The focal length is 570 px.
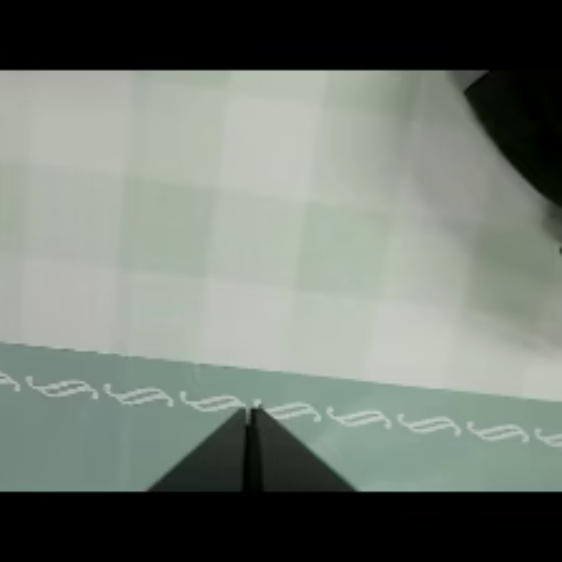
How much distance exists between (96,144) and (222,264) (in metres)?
0.075

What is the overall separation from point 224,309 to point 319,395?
0.211 feet

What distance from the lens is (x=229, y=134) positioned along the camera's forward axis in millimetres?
248

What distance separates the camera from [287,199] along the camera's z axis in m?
0.257

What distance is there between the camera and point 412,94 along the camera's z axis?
0.819 ft

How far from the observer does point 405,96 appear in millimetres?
250

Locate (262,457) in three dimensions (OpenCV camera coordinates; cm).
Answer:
(0.5, 4.0, 15.7)

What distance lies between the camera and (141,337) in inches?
10.61

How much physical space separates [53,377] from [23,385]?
14 millimetres

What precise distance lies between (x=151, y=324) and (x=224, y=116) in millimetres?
99

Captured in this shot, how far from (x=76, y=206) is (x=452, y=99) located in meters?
0.171

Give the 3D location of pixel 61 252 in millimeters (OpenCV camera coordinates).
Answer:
(-81, -27, 256)

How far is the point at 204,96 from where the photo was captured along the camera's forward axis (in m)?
0.244

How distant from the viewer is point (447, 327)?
279 millimetres

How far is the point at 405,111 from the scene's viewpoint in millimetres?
251

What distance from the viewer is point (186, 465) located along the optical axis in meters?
0.145

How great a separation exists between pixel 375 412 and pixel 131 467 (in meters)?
0.125

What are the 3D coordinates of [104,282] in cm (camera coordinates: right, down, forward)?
(-6.4, -1.4, 26.1)
